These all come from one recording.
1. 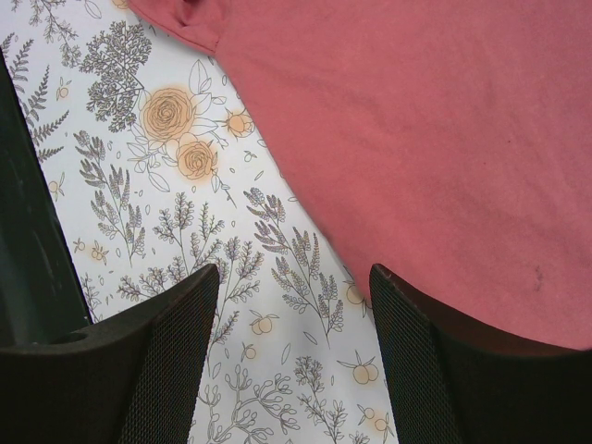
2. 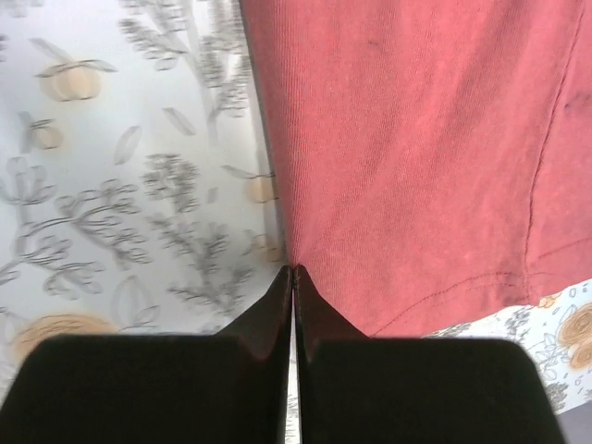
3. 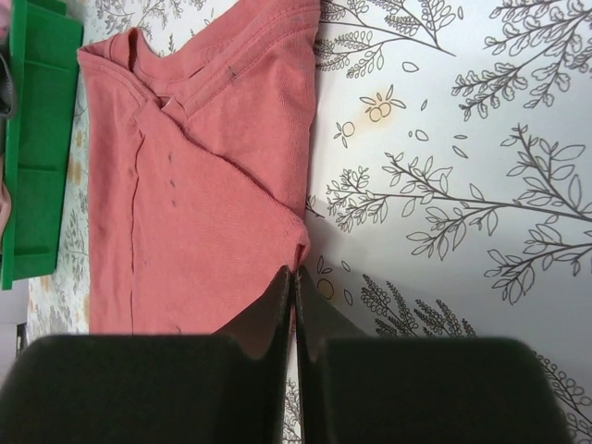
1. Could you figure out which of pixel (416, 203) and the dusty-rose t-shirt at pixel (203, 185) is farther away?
the dusty-rose t-shirt at pixel (203, 185)
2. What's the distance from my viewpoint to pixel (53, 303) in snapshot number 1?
260 millimeters
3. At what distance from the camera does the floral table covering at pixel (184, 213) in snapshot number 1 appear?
247 millimeters
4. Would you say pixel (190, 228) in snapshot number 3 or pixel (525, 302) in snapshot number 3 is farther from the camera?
pixel (190, 228) in snapshot number 3
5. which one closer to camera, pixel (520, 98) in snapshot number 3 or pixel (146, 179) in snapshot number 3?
pixel (520, 98) in snapshot number 3
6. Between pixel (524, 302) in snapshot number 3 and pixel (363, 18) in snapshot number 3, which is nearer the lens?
pixel (524, 302) in snapshot number 3
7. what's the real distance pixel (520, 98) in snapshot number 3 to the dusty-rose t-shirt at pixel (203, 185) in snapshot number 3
148 millimeters
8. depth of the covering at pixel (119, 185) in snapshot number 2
122 millimeters
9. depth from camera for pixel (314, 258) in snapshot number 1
228 millimeters
